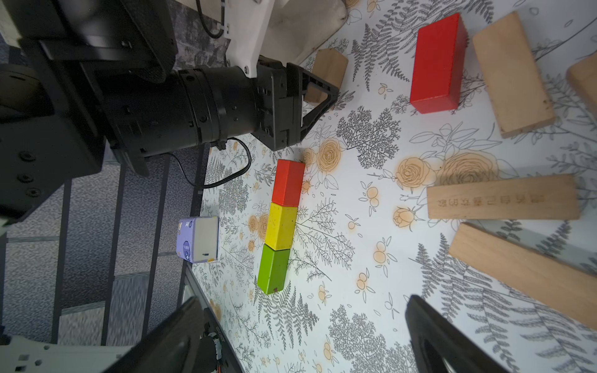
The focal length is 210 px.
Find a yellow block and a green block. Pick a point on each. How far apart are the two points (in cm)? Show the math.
Yellow block: at (283, 215), depth ≈ 29.3 cm
Green block: at (274, 258), depth ≈ 29.7 cm
Difference in the image plane ≈ 5.9 cm
Depth difference = 29.7 − 29.3 = 0.4 cm
Straight-line distance = √(difference in the image plane² + depth difference²) = √(5.9² + 0.4²) = 5.9 cm
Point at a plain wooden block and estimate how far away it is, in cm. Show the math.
Location: (521, 103)
Edges: (494, 22), (530, 130)
Size in pixels = √((530 − 494)² + (130 − 22)²) = 114 px
Physical size ≈ 7.8 cm
Depth = focal length × physical size ÷ size in pixels = 210 × 7.8 ÷ 114 = 14.4 cm
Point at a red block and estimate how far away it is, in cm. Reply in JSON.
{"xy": [442, 36], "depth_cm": 15.9}
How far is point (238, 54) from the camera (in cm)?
17.9
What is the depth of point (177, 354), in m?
0.080
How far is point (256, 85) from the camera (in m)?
0.183
